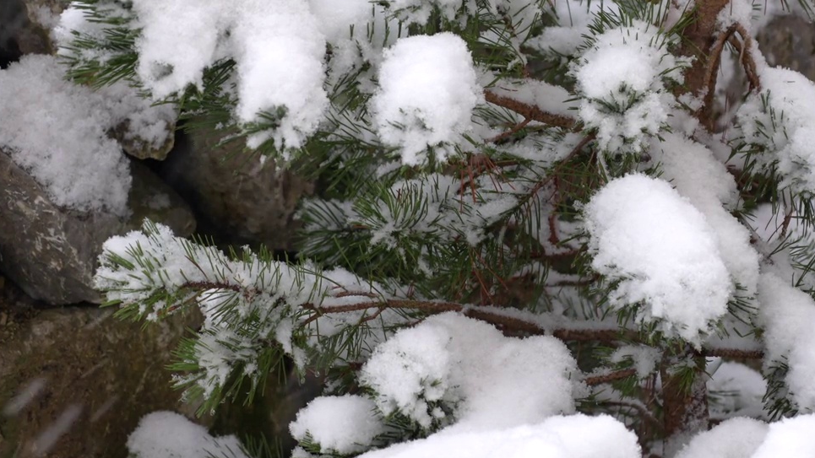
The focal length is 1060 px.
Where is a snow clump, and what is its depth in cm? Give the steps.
Location: (658, 254)
Edge pixels: (606, 185), (708, 327)
Size in pixels = √((708 − 606)² + (327 − 185)²) = 175 px
Physical size ≈ 19.4 cm
Depth = focal length × physical size ÷ size in pixels = 1060 × 19.4 ÷ 175 = 117.5 cm
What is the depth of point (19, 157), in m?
1.731
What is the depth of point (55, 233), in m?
1.767
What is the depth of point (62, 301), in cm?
185.4
